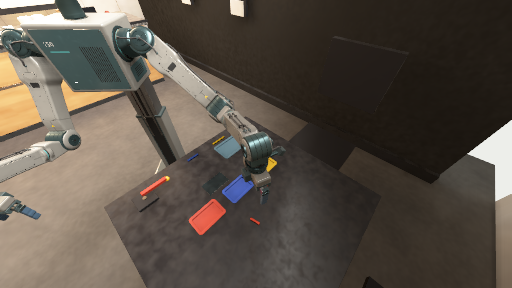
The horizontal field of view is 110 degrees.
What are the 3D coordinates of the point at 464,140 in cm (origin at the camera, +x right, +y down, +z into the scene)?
(180.3, -3.0, 155.8)

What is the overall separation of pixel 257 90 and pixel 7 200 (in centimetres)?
271.1

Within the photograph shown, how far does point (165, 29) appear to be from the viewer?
398.1 cm

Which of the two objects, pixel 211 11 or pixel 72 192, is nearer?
pixel 72 192

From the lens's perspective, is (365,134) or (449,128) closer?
(449,128)

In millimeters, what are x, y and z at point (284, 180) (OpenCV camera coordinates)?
(159, 203, 1004)

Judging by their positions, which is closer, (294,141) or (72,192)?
(294,141)

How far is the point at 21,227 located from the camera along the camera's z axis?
156.7 centimetres

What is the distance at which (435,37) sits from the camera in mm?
1356

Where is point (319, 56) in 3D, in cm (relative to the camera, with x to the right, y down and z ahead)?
(71.1, -97.9, 201.6)

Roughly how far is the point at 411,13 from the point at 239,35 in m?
1.998

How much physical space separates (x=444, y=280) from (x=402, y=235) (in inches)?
13.27

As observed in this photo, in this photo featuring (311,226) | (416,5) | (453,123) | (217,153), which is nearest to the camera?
(311,226)

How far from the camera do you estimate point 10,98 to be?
7.142 feet

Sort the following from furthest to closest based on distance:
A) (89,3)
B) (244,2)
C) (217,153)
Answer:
(89,3) → (244,2) → (217,153)

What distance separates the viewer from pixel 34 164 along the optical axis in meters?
0.729

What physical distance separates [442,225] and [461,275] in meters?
0.380

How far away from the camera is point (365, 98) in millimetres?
1304

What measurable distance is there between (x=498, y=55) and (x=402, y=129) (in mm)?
784

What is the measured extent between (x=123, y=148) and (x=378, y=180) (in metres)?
2.964

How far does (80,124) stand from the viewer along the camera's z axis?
252.2 centimetres

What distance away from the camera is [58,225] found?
1.581 m

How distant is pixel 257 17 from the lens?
2.282m
